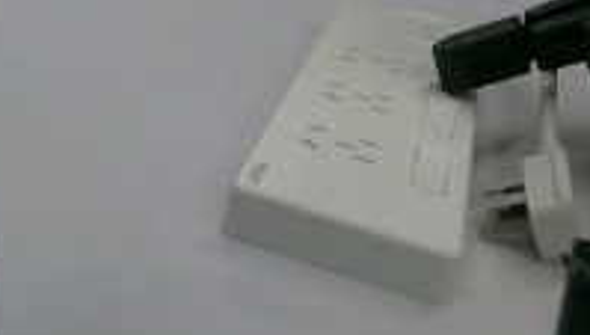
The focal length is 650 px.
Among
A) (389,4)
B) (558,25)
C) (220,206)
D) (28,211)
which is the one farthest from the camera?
(389,4)

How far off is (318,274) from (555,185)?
0.336ft

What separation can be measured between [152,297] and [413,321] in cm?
9.4

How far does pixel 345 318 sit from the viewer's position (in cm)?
22.8

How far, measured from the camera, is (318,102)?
300 millimetres

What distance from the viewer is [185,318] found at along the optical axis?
0.212 metres

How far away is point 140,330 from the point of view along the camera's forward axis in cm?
20.4

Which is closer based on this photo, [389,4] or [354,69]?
[354,69]

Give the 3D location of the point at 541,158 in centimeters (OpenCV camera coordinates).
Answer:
(9.9, -0.3, 28.1)

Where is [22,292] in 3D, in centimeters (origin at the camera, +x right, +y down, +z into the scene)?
(-9.3, 4.2, 20.6)

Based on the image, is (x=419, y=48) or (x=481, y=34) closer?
(x=481, y=34)

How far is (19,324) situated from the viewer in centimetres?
19.5

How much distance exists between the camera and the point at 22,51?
1.104ft

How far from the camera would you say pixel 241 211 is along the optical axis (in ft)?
0.796

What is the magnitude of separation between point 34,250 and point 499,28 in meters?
0.229

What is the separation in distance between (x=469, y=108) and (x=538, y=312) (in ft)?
0.357

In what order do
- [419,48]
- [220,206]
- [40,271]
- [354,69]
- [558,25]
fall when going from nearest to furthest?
1. [40,271]
2. [220,206]
3. [558,25]
4. [354,69]
5. [419,48]

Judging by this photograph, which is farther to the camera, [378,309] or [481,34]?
[481,34]

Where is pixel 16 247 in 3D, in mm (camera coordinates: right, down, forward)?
(-102, 29, 222)

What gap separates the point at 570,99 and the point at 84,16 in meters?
0.293

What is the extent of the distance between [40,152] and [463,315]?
18.5 centimetres

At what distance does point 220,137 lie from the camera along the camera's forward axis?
0.305 meters

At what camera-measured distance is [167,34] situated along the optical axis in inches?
15.17
